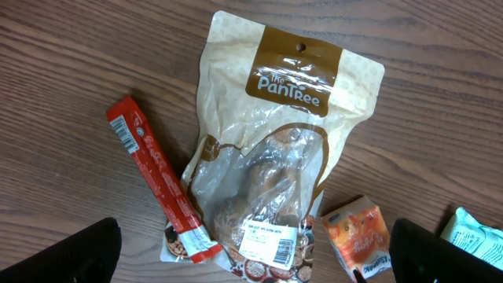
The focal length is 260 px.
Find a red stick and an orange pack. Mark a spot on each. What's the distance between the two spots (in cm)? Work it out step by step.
Red stick: at (162, 189), depth ≈ 21.9 cm
Orange pack: at (357, 244), depth ≈ 24.4 cm
Difference in the image plane ≈ 18.8 cm
Depth difference = 24.4 - 21.9 = 2.5 cm
Straight-line distance = √(difference in the image plane² + depth difference²) = √(18.8² + 2.5²) = 19.0 cm
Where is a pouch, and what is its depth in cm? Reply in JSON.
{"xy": [272, 157], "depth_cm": 21.5}
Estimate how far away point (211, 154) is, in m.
0.21
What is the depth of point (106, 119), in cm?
22.2
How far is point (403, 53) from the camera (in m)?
0.23
